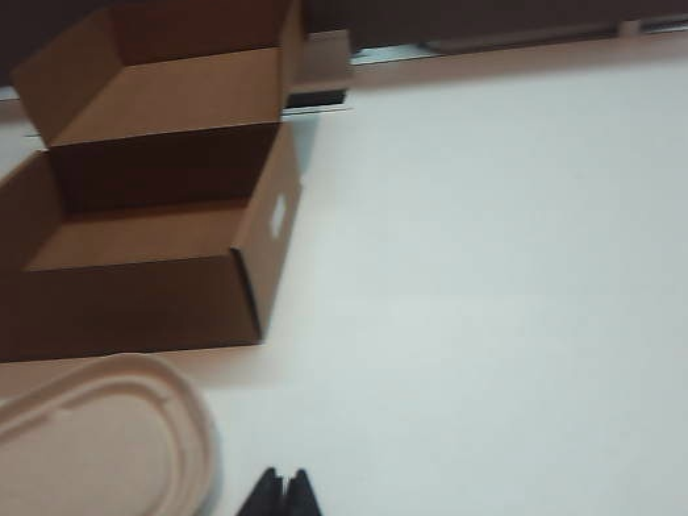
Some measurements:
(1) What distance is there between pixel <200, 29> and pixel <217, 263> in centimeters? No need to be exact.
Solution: 38 cm.
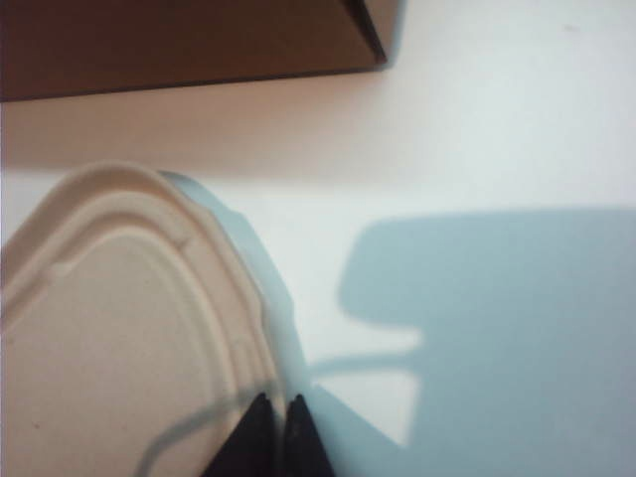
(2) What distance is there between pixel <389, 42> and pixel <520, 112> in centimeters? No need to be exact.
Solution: 4 cm.
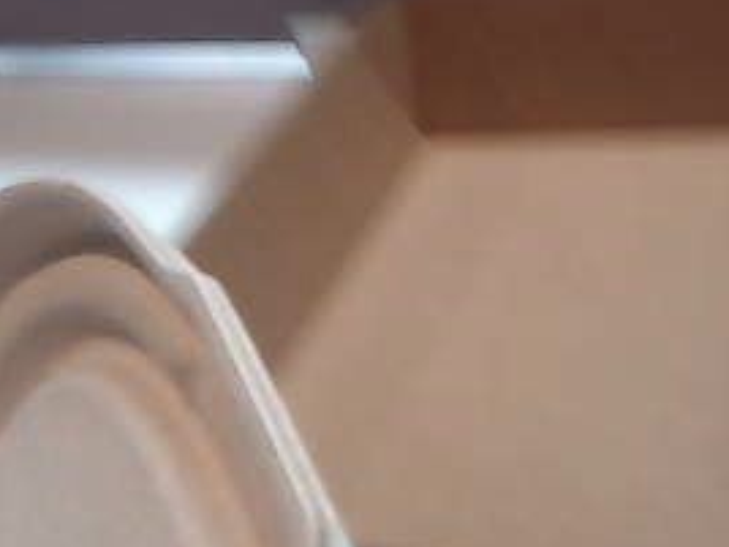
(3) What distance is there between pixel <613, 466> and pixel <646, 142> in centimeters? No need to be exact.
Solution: 14 cm.
